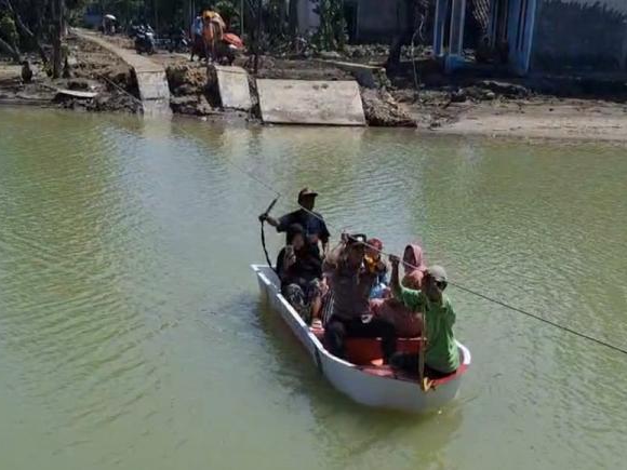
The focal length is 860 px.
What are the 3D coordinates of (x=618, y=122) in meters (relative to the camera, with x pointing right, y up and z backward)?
(7.74, 2.85, -21.80)

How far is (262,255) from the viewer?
11070 mm

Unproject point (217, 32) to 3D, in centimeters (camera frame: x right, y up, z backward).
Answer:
(-302, 637, -2712)

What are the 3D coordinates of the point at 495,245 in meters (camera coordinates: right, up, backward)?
(2.52, -0.15, -11.91)

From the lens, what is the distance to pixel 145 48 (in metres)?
34.3

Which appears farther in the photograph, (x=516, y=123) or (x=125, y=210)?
(x=516, y=123)

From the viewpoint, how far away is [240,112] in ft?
74.9

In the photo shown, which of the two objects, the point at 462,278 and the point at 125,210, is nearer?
the point at 462,278

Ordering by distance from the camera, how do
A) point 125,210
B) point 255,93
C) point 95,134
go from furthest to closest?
point 255,93, point 95,134, point 125,210

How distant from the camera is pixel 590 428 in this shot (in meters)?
6.98

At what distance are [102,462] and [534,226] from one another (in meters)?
8.50

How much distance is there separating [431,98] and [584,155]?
6.70 metres

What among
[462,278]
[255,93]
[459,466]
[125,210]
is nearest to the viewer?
[459,466]

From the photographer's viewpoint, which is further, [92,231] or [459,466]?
[92,231]

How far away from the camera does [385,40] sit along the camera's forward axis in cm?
3734

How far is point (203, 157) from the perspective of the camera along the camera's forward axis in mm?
17297

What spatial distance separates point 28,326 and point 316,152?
1063 centimetres

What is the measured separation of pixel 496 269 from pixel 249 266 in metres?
3.11

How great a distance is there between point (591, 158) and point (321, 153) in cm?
582

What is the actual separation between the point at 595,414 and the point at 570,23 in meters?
21.2

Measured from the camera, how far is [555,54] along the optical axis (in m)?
26.3

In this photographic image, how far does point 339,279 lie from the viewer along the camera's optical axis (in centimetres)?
741

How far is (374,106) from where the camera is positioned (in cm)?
2270
